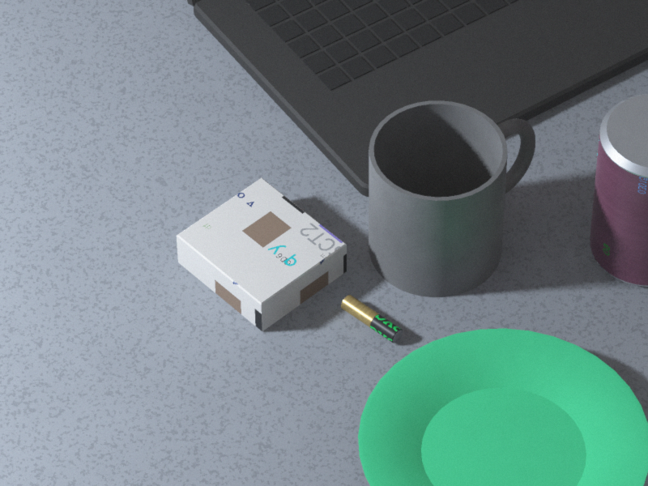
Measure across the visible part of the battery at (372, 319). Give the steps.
Physical span ≈ 4.6 cm
Edge pixels: (343, 299), (399, 337)
Span in the image = sqrt((399 - 343)^2 + (337 - 299)^2) = 68 px
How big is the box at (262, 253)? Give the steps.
Physical span ≈ 8.7 cm
Edge pixels: (211, 211), (313, 295)
Span in the image = sqrt((313 - 211)^2 + (295 - 211)^2) = 132 px
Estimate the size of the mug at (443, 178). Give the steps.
Physical span ≈ 12.6 cm
Edge pixels: (414, 294), (463, 104)
Span in the image = sqrt((463 - 414)^2 + (294 - 104)^2) = 196 px
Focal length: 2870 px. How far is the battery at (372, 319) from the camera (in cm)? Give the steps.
Depth = focal length * physical span / span in the image = 2870 * 4.6 / 68 = 194.1 cm
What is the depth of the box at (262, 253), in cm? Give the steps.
Depth = focal length * physical span / span in the image = 2870 * 8.7 / 132 = 189.2 cm
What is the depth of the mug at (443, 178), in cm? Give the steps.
Depth = focal length * physical span / span in the image = 2870 * 12.6 / 196 = 184.5 cm
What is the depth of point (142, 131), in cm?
195.0
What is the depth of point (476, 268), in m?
1.840
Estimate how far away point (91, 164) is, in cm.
193.0
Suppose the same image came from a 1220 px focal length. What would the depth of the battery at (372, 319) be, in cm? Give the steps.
Depth = focal length * physical span / span in the image = 1220 * 4.6 / 68 = 82.5 cm
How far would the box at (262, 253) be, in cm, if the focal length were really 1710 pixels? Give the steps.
Depth = focal length * physical span / span in the image = 1710 * 8.7 / 132 = 112.7 cm
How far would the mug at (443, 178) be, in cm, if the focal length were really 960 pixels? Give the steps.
Depth = focal length * physical span / span in the image = 960 * 12.6 / 196 = 61.7 cm
